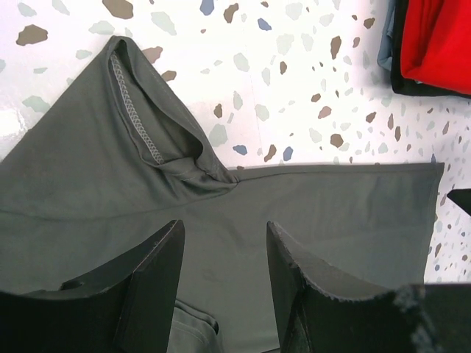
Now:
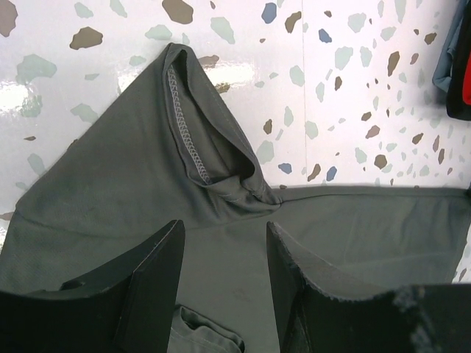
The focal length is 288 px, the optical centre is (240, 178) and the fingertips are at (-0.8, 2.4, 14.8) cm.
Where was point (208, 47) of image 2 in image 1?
[151, 40]
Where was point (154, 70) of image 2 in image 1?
[100, 62]
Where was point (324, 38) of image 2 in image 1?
[264, 26]
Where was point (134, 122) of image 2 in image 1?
[85, 110]
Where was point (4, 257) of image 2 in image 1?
out of view
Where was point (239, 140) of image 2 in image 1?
[188, 123]
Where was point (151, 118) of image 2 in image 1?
[101, 106]
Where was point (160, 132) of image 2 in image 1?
[110, 118]
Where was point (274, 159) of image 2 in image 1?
[228, 142]
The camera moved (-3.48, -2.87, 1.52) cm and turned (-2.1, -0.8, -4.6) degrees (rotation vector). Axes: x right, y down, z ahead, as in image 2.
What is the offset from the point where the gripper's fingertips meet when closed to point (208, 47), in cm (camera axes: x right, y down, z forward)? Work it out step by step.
Same point in image 1: (151, 40)
Lens distortion: small
Corrected for the turn = (151, 40) rotated by (2.1, 0.8, 4.6) degrees = (166, 21)
Disparity in x = 166 − 208 = -42 px
Pixels from centre = 166 − 240 = -74 px
Depth = (focal length × move right − pixels from centre × move ahead) ÷ disparity = (288 × (-3.48) − (-74) × 1.52) ÷ (-42) = (-1002.24 − (-112.48)) ÷ (-42) = -889.76 ÷ (-42) = 21.2 cm
Right of the camera = (x − centre x) × depth ÷ focal length = (208 − 240) × 21.2 ÷ 288 = -2.4 cm
Down from the camera = (y − centre y) × depth ÷ focal length = (47 − 178) × 21.2 ÷ 288 = -9.6 cm
From the fingertips = (right, down, depth) − fingertips = (-2.4, -9.6, 21.2) − (-0.8, 2.4, 14.8) = (-1.6, -12.0, 6.4) cm
Between the fingers? no
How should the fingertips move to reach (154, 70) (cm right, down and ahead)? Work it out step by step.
Same point in image 1: (100, 62)
Lens distortion: small
Corrected for the turn = (100, 62) rotated by (2.1, 0.8, 4.6) degrees = (113, 39)
Disparity in x = 113 − 154 = -41 px
Pixels from centre = 113 − 240 = -127 px
Depth = (focal length × move right − pixels from centre × move ahead) ÷ disparity = (288 × (-3.48) − (-127) × 1.52) ÷ (-41) = (-1002.24 − (-193.04)) ÷ (-41) = -809.2 ÷ (-41) = 19.7 cm
Right of the camera = (x − centre x) × depth ÷ focal length = (154 − 240) × 19.7 ÷ 288 = -5.9 cm
Down from the camera = (y − centre y) × depth ÷ focal length = (70 − 178) × 19.7 ÷ 288 = -7.4 cm
From the fingertips = (right, down, depth) − fingertips = (-5.9, -7.4, 19.7) − (-0.8, 2.4, 14.8) = (-5.1, -9.8, 4.9) cm
Between the fingers? no
